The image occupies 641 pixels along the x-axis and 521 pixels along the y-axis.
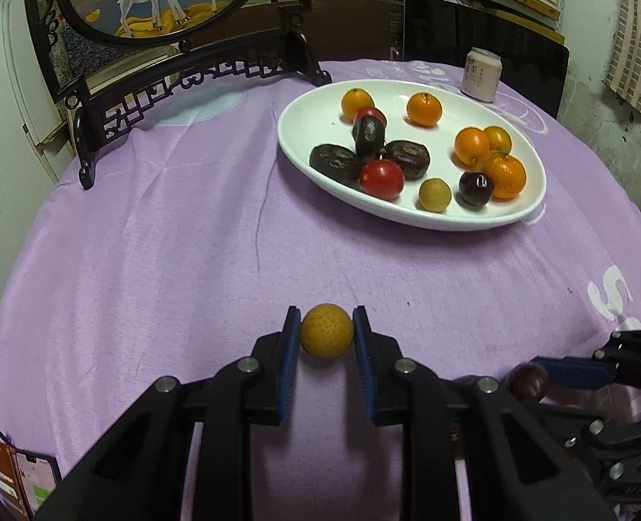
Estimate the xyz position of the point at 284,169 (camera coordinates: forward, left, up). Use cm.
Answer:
(22.5, 3.1, 7.8)

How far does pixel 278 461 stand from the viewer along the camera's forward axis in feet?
0.345

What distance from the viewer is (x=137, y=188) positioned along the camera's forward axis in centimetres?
21.9

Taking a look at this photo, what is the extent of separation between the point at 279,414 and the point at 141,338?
0.123 meters

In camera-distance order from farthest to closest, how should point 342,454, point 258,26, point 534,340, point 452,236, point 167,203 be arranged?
point 258,26 → point 167,203 → point 452,236 → point 534,340 → point 342,454

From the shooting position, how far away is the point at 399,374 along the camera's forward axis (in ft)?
0.249

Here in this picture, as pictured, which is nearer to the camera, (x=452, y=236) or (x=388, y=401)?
(x=388, y=401)

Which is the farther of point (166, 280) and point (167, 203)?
point (167, 203)

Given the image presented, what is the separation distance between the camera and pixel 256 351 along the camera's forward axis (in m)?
0.093

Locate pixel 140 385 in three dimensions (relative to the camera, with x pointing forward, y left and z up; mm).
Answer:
(123, 106, -75)

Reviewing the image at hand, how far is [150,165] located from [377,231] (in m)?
0.246

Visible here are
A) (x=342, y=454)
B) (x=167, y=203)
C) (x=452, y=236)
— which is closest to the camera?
(x=342, y=454)

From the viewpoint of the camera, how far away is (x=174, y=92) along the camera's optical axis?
300 mm

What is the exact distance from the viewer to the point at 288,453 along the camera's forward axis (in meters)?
0.108

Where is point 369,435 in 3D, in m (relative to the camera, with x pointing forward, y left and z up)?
(0.112, -0.023, -0.085)

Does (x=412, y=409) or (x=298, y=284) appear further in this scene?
(x=298, y=284)

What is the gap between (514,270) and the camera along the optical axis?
0.161m

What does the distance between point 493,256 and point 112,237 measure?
1.020ft

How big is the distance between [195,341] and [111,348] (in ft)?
0.219

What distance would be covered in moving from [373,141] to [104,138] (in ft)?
1.257

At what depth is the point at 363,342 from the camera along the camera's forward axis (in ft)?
0.315

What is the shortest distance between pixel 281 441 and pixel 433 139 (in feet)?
0.947

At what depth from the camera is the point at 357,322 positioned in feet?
0.363
